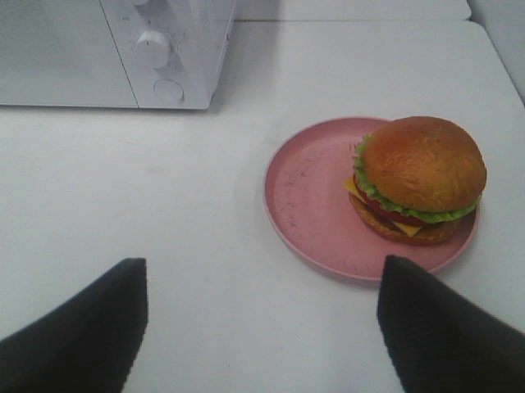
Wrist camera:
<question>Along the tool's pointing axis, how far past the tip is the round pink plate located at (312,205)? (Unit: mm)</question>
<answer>293 mm.</answer>
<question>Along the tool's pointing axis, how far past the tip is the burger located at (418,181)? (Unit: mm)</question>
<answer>217 mm.</answer>
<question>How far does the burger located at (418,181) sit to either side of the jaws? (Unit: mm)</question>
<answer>Right: 135 mm.</answer>
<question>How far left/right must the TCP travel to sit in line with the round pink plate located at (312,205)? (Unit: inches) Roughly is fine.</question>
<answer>Right: 2 in.</answer>
